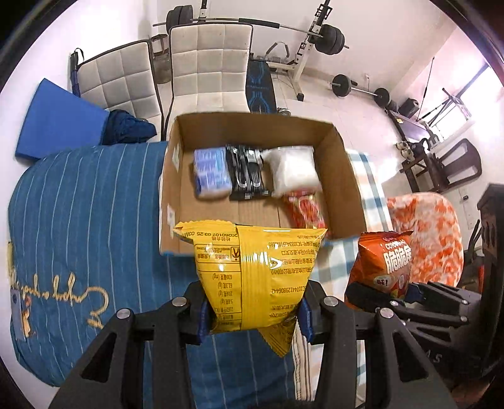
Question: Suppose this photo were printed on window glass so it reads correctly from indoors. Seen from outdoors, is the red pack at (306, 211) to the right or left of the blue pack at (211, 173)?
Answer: left

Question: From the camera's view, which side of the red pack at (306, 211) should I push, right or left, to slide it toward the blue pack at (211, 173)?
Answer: right

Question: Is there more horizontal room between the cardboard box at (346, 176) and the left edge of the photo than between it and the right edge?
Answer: yes

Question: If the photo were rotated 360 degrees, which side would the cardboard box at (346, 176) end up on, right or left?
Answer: right

